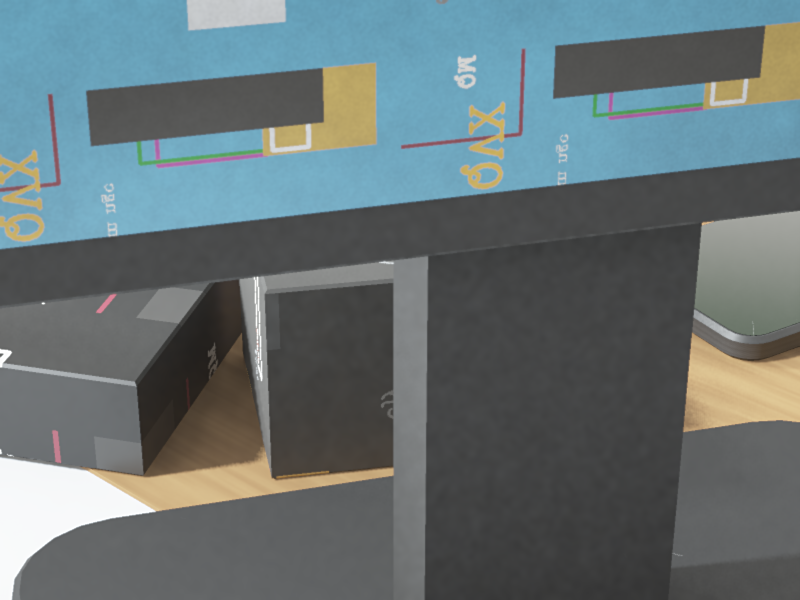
Distance (the box at pixel (110, 372), the spot at (690, 431)): 15 centimeters.
Distance (the spot at (143, 301), the spot at (432, 71)): 21 centimeters.
Distance (the spot at (771, 362), the spot at (552, 334)): 19 centimeters.
closer to viewer the spot at (771, 362) vs the spot at (288, 118): The spot at (288, 118).
farther from camera (the spot at (286, 80) vs the spot at (690, 431)): The spot at (690, 431).
